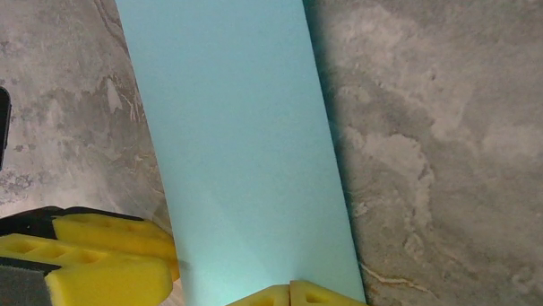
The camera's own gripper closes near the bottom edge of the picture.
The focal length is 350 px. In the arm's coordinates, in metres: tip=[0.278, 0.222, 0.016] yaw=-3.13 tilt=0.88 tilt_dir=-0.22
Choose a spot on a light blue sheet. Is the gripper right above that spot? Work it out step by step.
Light blue sheet: pixel (213, 22)
Spot straight below the gripper: (301, 294)
Gap right in the picture ≈ -0.030 m
Gap up in the picture ≈ 0.072 m
Picture right, in the arm's axes = (cos(yaw), sin(yaw)) = (cos(-3.13), sin(-3.13)) = (-1.000, -0.012)
Picture up, in the arm's axes = (-sin(yaw), cos(yaw)) = (0.012, -1.000)
Move = gap right * picture right + gap up * picture up = -0.030 * (-1.000, -0.012) + 0.072 * (0.012, -1.000) = (0.031, -0.072) m
Target = tip + move = (0.278, 0.222) + (0.031, -0.072) = (0.309, 0.150) m
Distance to move = sqrt(0.031^2 + (-0.072)^2) = 0.078 m
Lined up (within 0.02 m)? 0.078 >= 0.02, so no
